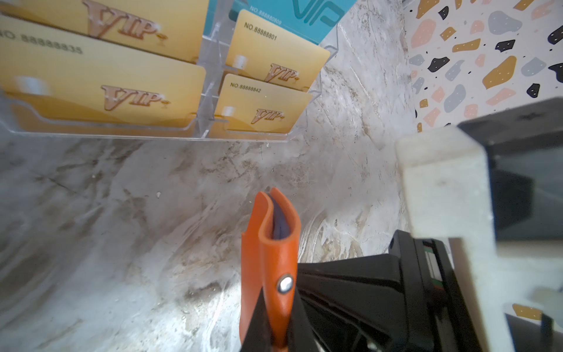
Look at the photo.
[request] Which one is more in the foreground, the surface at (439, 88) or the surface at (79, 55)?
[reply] surface at (79, 55)
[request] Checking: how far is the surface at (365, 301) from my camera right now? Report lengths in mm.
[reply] 101
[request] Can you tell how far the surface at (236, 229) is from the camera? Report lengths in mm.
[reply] 179
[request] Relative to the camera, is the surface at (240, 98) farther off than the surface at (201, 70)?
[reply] yes
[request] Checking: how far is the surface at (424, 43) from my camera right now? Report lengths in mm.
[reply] 544
